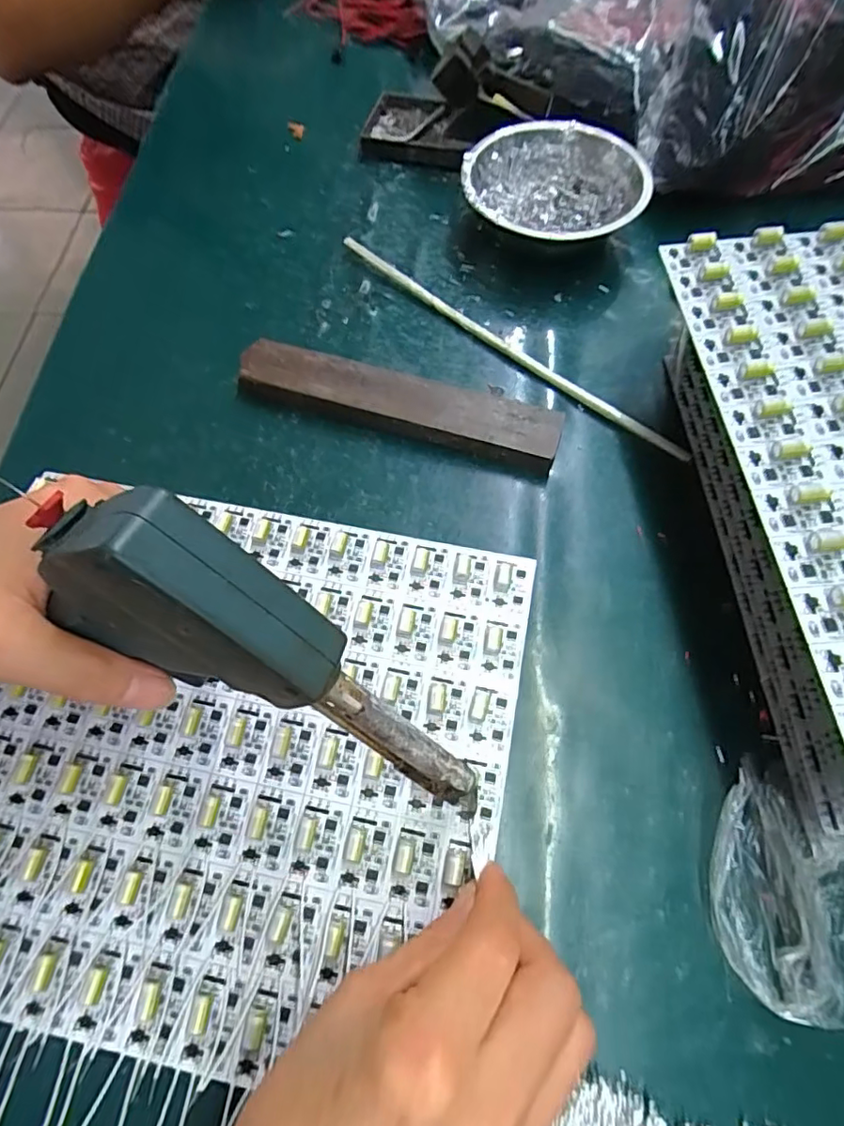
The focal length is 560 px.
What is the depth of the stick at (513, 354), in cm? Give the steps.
Edges: (344, 245), (687, 462)
True span ≈ 27.3 cm
Span in the image = √((687 − 344)² + (462 − 245)²) = 406 px
Distance from the camera = focal length × true span ÷ span in the image = 560 × 27.3 ÷ 406 = 37.7 cm
